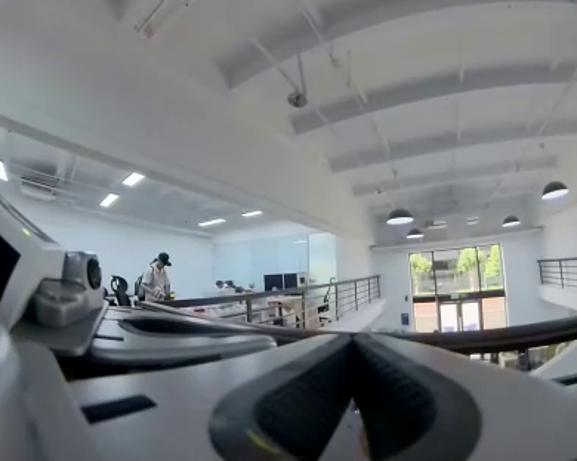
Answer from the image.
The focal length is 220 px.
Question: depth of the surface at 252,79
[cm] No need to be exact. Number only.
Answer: 251

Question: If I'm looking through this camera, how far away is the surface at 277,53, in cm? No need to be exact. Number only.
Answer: 216

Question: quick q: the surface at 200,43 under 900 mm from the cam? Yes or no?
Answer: No.

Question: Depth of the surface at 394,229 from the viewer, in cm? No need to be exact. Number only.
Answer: 591

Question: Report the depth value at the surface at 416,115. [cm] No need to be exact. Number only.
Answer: 300

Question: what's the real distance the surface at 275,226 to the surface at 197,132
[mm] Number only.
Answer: 3602

